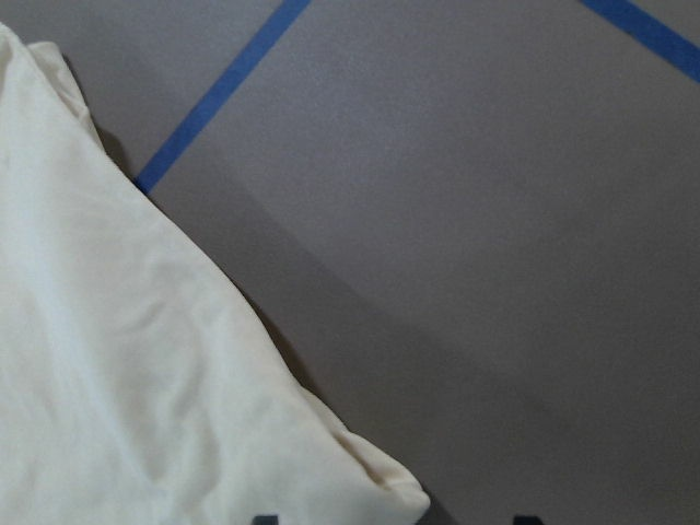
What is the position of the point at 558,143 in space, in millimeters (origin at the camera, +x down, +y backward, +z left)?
(-42, -181, -74)

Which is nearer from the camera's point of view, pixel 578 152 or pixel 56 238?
pixel 578 152

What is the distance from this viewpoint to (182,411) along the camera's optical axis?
0.191 meters

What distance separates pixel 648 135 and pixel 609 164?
0.016 meters

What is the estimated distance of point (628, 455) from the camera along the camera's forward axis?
0.166 m

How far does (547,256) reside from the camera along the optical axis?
17.8 centimetres

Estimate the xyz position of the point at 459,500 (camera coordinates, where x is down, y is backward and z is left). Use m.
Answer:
(0.084, -0.177, -0.038)

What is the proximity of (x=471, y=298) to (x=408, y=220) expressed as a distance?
3.7 cm

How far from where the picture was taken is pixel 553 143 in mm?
182

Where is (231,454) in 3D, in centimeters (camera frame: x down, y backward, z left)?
(7.1, -18.5, 4.4)

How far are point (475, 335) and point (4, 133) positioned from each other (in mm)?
225

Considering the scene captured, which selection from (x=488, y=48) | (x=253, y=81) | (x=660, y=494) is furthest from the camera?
(x=253, y=81)

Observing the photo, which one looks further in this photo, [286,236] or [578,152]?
[286,236]

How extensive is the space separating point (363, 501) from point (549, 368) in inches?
3.11

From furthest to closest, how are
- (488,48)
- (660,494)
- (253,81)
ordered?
(253,81)
(488,48)
(660,494)

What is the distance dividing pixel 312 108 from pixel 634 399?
159 mm

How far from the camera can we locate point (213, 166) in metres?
0.213

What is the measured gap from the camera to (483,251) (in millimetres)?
184

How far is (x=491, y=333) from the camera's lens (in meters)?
0.180

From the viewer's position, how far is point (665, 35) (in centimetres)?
17.7

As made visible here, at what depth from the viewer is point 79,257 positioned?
8.14 inches

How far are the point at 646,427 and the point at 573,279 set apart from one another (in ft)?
0.175

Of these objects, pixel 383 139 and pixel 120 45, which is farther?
pixel 120 45
